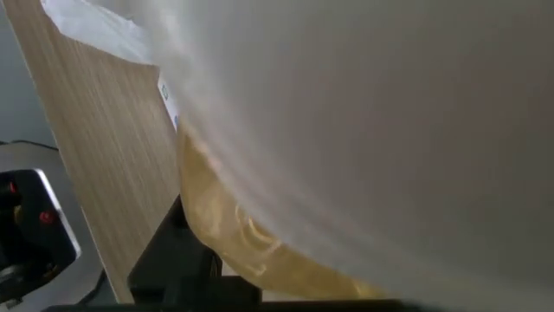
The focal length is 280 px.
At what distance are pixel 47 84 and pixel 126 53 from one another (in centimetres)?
9.6

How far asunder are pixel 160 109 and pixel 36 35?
0.167 meters

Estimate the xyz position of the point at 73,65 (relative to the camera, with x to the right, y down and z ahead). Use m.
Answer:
(-0.253, -0.111, 0.349)

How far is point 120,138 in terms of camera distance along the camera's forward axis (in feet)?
1.123

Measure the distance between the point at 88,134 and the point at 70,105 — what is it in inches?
1.77

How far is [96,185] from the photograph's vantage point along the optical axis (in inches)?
12.07

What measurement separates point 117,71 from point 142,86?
0.036m

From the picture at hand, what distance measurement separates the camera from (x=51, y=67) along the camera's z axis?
1.110ft

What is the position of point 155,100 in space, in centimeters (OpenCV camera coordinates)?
(-16.1, -7.1, 37.6)

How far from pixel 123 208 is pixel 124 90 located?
0.155 metres

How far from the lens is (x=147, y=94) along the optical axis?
0.375 m

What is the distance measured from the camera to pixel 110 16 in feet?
1.006

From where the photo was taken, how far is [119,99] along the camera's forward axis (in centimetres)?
35.9

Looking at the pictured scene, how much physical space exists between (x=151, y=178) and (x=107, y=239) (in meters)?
0.081

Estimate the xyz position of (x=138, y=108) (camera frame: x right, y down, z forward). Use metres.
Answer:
(-0.178, -0.059, 0.364)

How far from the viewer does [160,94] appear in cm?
37.5

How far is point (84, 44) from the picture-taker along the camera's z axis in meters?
0.361

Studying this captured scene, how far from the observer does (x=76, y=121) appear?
0.328 meters
